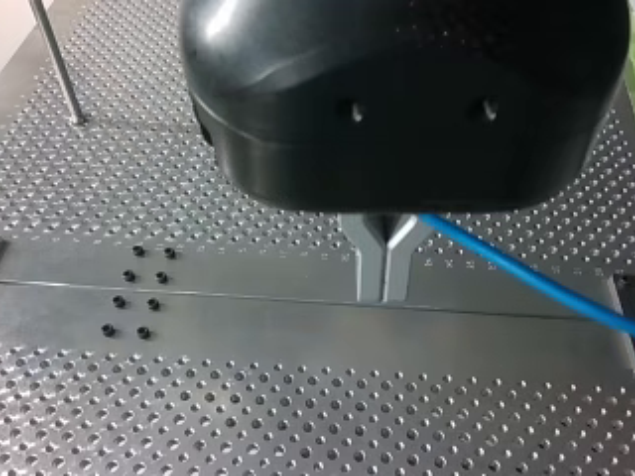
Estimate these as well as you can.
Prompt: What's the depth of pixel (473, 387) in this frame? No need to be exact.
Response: 48 centimeters

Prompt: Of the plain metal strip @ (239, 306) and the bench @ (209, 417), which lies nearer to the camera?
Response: the bench

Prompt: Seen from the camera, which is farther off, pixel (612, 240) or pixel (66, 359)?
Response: pixel (612, 240)

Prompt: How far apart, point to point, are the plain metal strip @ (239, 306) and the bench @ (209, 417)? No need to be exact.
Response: 11 centimeters

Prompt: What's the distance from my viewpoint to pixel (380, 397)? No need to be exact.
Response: 48 centimeters

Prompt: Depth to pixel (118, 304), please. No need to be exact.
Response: 54 centimeters

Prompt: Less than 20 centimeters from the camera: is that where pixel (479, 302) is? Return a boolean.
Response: false

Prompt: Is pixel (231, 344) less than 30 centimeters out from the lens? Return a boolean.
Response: false

